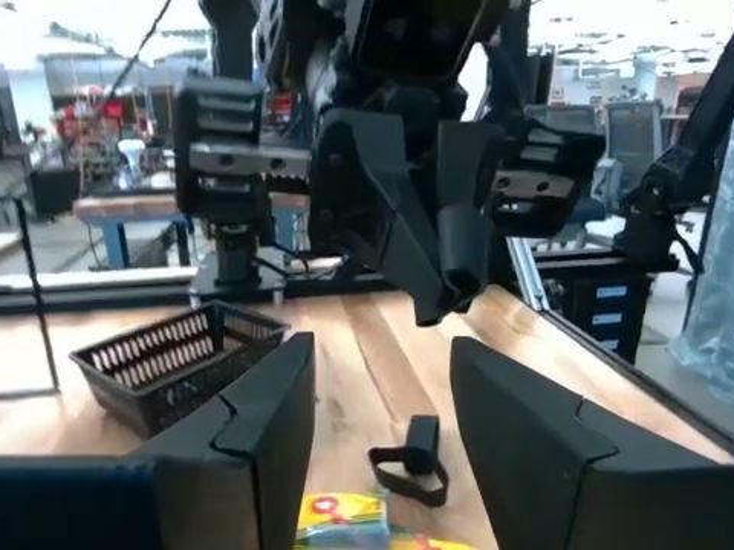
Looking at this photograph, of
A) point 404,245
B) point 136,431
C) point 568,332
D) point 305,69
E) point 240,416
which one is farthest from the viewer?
point 568,332

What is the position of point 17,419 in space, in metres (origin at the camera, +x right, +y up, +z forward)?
(-0.295, -0.122, 0.398)

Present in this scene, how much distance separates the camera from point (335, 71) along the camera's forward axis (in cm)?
21.7

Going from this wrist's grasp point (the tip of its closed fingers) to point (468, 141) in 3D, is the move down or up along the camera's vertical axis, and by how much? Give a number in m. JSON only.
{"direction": "up", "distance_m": 0.072}

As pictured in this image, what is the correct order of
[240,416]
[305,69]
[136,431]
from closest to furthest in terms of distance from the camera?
[240,416]
[305,69]
[136,431]

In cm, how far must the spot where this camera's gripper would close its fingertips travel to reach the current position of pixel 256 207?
13.4

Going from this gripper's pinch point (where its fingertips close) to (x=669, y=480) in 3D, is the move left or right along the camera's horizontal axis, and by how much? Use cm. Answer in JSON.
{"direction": "right", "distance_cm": 2.4}

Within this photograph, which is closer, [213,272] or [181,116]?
[181,116]

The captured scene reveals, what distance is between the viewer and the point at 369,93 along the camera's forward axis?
215mm

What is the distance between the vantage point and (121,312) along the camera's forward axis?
2.056 feet

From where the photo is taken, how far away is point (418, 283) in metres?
0.163

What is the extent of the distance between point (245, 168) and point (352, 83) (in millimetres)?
60

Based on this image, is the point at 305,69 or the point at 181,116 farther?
the point at 305,69

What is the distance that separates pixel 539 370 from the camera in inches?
18.83

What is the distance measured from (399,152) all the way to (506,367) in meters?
0.117

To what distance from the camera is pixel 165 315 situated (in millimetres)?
621

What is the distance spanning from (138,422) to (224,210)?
0.221m

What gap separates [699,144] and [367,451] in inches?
24.76

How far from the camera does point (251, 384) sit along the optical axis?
0.258ft

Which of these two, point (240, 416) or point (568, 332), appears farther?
point (568, 332)

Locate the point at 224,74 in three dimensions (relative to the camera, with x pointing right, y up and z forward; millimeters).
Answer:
(-158, 221, 537)

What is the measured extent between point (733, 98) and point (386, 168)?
2.265ft

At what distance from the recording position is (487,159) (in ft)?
0.657

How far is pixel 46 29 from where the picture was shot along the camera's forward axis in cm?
339.4

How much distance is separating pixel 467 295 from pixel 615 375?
1.278ft

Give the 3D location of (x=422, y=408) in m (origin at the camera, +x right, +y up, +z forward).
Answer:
(0.046, -0.111, 0.414)

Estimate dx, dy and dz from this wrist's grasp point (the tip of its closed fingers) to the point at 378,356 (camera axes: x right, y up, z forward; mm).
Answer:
(7, -64, 399)
